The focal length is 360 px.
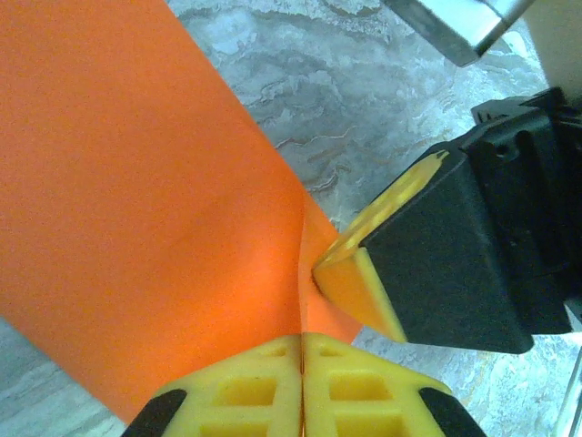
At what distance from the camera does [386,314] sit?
0.363ft

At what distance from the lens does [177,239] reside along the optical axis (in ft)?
0.384

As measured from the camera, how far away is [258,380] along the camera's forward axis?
70 mm

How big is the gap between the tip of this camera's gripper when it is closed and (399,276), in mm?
37

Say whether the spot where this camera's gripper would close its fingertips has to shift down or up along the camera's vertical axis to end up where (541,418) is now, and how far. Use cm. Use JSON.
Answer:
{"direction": "down", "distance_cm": 8.8}

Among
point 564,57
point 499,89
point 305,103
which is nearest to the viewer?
point 564,57

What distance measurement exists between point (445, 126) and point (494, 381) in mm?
146

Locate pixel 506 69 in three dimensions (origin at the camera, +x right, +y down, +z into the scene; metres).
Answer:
(0.151, -0.106, 0.252)

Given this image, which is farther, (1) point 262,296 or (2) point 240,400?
(1) point 262,296

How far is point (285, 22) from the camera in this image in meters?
0.153

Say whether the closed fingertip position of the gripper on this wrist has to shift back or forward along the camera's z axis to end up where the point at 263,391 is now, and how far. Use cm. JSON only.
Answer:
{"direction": "back", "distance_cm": 2.3}

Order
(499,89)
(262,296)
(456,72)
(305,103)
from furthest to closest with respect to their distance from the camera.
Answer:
(499,89) → (456,72) → (305,103) → (262,296)

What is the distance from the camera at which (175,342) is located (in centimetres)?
11.2

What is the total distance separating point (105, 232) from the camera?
0.106m

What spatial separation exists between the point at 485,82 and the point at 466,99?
0.094 feet

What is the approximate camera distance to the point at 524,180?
9.4cm

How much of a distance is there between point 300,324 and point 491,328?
0.065m

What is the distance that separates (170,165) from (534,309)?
0.396 feet

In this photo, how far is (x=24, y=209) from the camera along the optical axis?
96 mm

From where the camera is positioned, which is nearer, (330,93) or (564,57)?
(564,57)

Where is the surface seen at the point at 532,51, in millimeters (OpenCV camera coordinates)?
(186, -132, 277)

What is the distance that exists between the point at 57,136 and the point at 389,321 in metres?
0.114

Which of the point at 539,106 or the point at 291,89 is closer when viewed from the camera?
the point at 539,106

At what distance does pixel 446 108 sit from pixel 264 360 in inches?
7.38

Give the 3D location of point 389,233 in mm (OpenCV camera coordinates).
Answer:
(27, 4, 102)

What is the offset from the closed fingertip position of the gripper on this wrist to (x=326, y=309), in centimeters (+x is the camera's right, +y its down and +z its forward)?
(1.1, 0.1, 5.0)

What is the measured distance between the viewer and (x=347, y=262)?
0.112m
